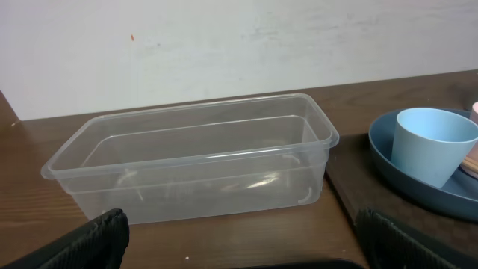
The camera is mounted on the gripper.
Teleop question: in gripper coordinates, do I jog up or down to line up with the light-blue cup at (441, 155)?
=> Down.
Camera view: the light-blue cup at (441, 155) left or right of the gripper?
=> Right.
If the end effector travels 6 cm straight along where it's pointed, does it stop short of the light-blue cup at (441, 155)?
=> Yep.
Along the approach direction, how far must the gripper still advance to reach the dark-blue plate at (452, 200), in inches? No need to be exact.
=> 4 in.
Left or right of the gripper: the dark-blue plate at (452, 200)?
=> Right.
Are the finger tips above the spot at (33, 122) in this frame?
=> Nope.
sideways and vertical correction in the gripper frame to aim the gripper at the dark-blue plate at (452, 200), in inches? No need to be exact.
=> 8 in to the right; 4 in down.
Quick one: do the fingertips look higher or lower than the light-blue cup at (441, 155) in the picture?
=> Lower.
